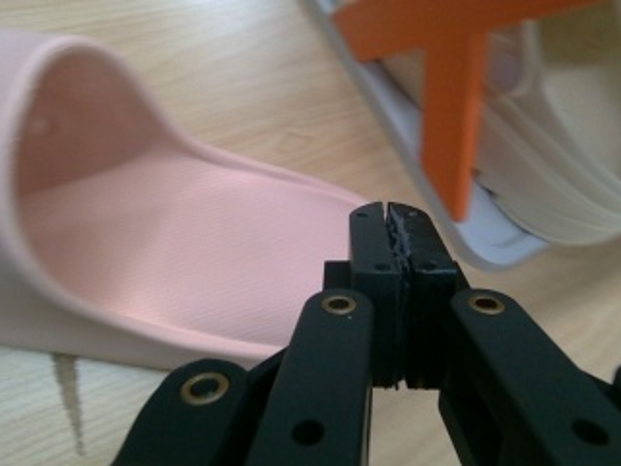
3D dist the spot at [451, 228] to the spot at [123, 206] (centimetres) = 15.4
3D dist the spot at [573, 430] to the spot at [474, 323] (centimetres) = 2.2
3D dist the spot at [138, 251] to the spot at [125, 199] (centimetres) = 2.2
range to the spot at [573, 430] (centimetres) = 4.8
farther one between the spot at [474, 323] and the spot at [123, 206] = spot at [123, 206]
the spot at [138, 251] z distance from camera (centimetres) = 17.4
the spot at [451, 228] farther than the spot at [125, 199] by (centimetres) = 3.8
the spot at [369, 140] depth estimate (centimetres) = 23.6
